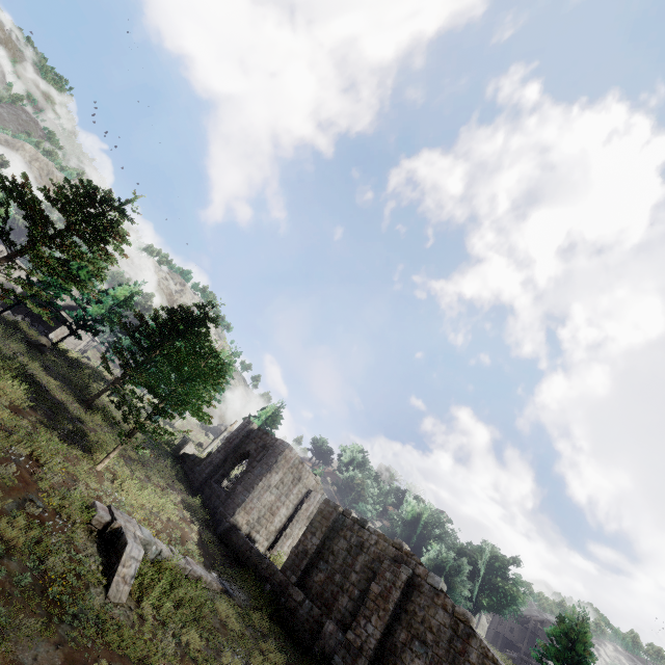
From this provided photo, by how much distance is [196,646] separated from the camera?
985 centimetres

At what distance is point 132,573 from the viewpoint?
10273mm

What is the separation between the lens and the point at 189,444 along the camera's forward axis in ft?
92.5

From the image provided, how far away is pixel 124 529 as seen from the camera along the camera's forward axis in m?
11.2

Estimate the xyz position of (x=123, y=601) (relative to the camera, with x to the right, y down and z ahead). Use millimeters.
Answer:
(-6095, 7819, 9680)

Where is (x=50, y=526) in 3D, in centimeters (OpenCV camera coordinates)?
(-808, 555, 952)

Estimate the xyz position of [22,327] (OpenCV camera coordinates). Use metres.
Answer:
(-28.52, -0.43, 30.58)

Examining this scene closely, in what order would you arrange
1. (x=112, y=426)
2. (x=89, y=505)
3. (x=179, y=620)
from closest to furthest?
(x=179, y=620), (x=89, y=505), (x=112, y=426)

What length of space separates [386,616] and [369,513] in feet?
222

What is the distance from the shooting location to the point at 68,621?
7668mm

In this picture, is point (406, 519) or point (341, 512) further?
point (406, 519)

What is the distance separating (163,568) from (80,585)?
4308mm

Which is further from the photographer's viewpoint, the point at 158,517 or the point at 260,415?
the point at 260,415

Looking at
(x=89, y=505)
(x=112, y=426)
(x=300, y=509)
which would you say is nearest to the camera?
(x=89, y=505)

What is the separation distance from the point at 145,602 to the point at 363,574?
9886mm

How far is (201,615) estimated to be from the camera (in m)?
11.4

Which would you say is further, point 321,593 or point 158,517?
point 321,593

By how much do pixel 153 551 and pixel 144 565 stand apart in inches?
31.2

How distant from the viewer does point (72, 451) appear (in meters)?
14.4

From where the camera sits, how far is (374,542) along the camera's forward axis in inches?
664

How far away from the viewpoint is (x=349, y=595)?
15.6 metres

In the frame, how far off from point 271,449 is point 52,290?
23.8 meters

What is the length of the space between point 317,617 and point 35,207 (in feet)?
75.5
